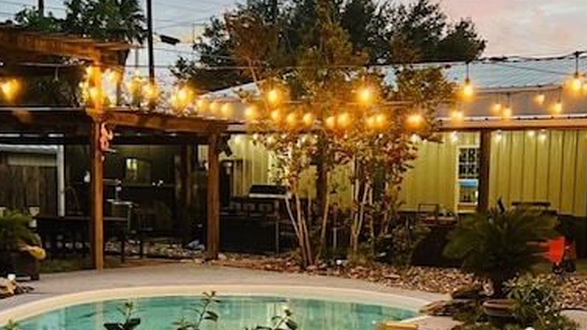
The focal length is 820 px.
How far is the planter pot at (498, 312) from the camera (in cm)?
778.5
